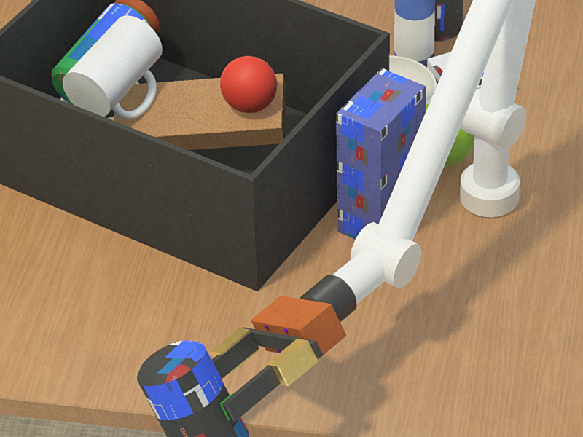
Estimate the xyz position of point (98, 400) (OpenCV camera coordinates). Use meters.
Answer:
(-0.211, 0.200, 2.724)

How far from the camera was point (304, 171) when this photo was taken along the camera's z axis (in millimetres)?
2840

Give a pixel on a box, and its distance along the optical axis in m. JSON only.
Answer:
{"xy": [374, 146], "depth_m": 2.786}

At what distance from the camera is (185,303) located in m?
2.83

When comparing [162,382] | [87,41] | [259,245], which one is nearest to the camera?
[162,382]

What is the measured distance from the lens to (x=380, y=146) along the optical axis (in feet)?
9.12

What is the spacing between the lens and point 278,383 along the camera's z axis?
256.6 cm

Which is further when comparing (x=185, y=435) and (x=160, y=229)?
(x=160, y=229)

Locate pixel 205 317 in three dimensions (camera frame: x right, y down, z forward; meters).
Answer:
(-0.097, 0.112, 2.815)

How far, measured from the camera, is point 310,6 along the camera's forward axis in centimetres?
295.4

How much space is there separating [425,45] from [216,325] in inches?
20.33

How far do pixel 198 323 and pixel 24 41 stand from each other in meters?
0.43

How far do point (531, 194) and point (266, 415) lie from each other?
46.8 centimetres

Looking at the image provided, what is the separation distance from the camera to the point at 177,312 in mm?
2823

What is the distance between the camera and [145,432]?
11.562ft

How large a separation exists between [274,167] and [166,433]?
0.36 m

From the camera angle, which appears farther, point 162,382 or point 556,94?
point 556,94

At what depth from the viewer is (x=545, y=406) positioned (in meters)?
2.70
